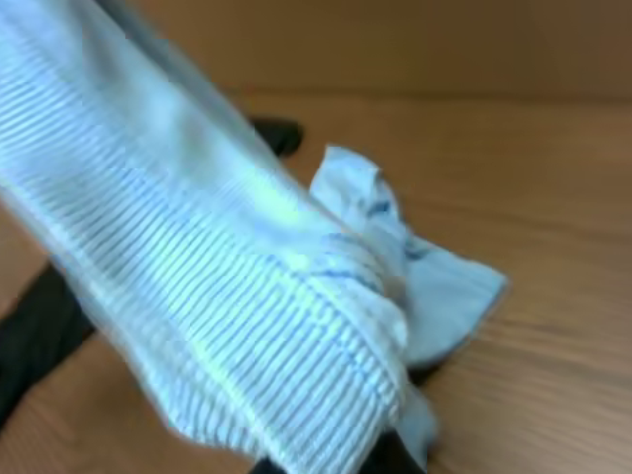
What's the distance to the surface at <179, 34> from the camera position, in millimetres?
roughly 746mm

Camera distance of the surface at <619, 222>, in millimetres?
roughly 338mm

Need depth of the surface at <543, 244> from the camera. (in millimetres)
roughly 356mm

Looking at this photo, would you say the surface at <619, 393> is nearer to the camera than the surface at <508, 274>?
yes

